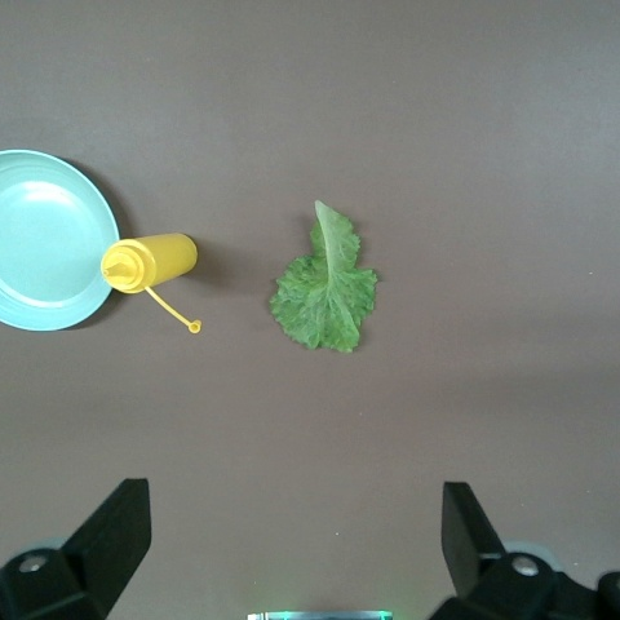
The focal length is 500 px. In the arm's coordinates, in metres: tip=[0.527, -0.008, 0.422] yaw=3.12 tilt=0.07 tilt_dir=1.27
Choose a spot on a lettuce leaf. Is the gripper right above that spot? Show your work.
Lettuce leaf: at (320, 304)
Where the gripper would land: (327, 298)
Offset right in the image ≈ -0.008 m
Offset up in the image ≈ -0.006 m
Image right, in the arm's axes = (cos(yaw), sin(yaw)) = (cos(3.12), sin(3.12)) = (-1.000, 0.022)
Image up, in the arm's axes = (-sin(yaw), cos(yaw)) = (-0.022, -1.000)
Move = offset right * image right + offset up * image up = -0.008 * (-1.000, 0.022) + (-0.006) * (-0.022, -1.000) = (0.008, 0.006) m
Target = tip + move = (0.527, -0.008) + (0.008, 0.006) = (0.535, -0.002) m
Distance to move = sqrt(0.008^2 + 0.006^2) = 0.010 m
Lined up (within 0.02 m)? 0.010 < 0.02, so yes
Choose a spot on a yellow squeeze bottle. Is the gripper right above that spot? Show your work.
Yellow squeeze bottle: at (137, 265)
Where the gripper would land: (327, 298)
Offset right in the image ≈ -0.159 m
Offset up in the image ≈ 0.053 m
Image right, in the arm's axes = (cos(yaw), sin(yaw)) = (cos(3.12), sin(3.12)) = (-1.000, 0.022)
Image up, in the arm's axes = (-sin(yaw), cos(yaw)) = (-0.022, -1.000)
Move = offset right * image right + offset up * image up = -0.159 * (-1.000, 0.022) + 0.053 * (-0.022, -1.000) = (0.158, -0.056) m
Target = tip + move = (0.527, -0.008) + (0.158, -0.056) = (0.685, -0.064) m
Distance to move = sqrt(0.158^2 + (-0.056)^2) = 0.168 m
Lined up (within 0.02 m)? 0.168 >= 0.02, so no
